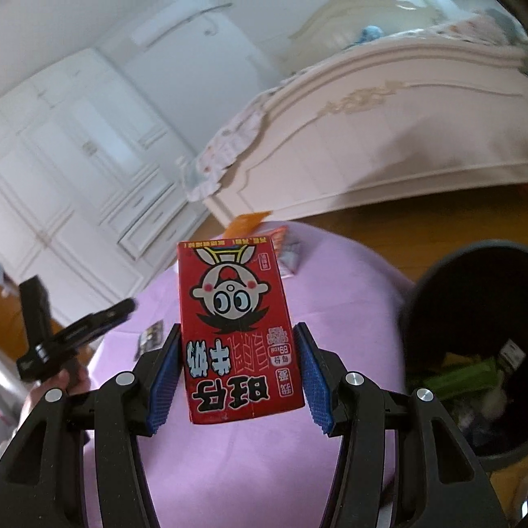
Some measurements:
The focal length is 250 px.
Between the red carton at (x=240, y=358) and the purple cloth at (x=262, y=472), how far is it (centimetres)? Leave out the unit.
Answer:
11
Width of the red carton at (x=240, y=358) please. (in centimetres) Leave out the unit.
Answer:
5
Looking at this photo, what's the depth of the purple cloth at (x=262, y=472) (centimetres)? Leave out the unit.
Answer:
14
I'm trying to figure out if the white wardrobe at (x=64, y=180) or the red carton at (x=240, y=358) is closer to the camera. Which?
Answer:
red carton
